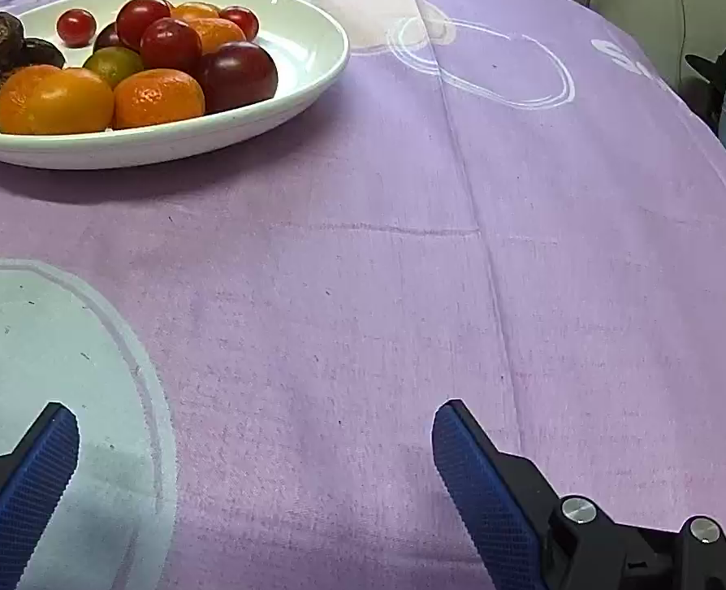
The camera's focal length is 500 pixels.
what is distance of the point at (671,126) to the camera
about 33.9 cm
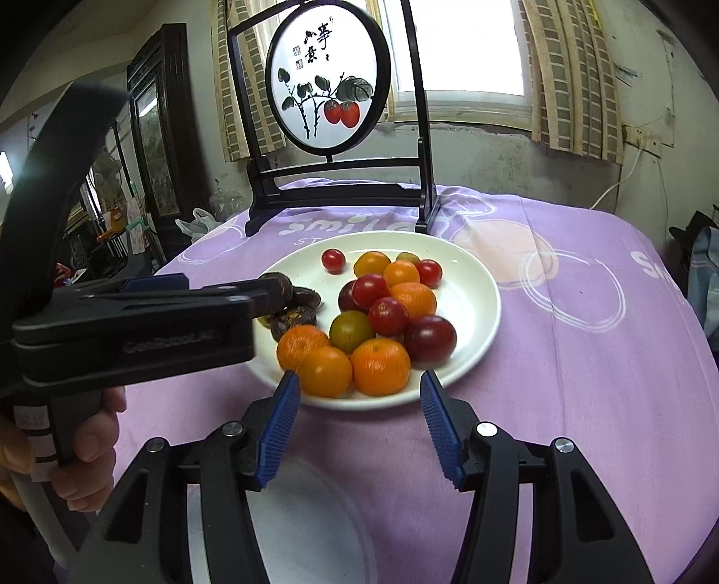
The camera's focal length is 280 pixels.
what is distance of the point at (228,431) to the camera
about 7.3 cm
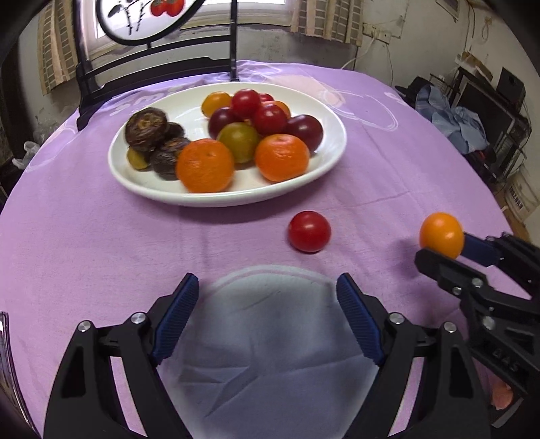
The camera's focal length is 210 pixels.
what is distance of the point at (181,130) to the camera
about 18.0 cm
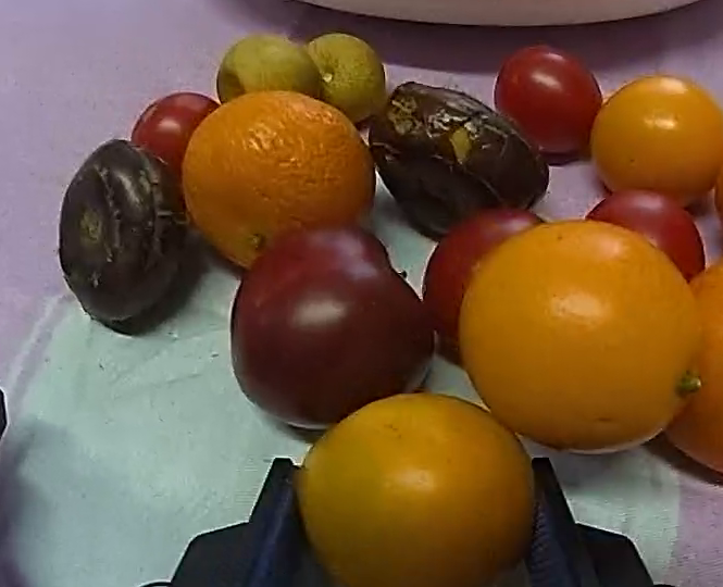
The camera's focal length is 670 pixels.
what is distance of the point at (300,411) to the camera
about 12.1 cm
